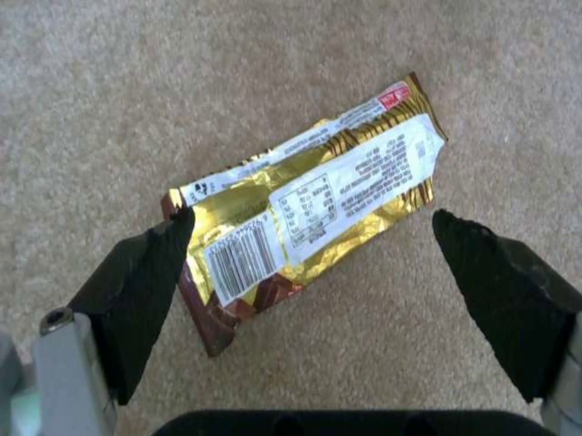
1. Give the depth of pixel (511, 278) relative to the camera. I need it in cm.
8.5 cm
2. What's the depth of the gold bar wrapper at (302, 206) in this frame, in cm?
17.0 cm
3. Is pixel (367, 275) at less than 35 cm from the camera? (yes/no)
yes
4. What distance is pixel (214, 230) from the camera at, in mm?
159 mm
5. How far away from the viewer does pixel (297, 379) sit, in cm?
16.6 cm
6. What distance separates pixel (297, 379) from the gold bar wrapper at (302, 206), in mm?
73 mm
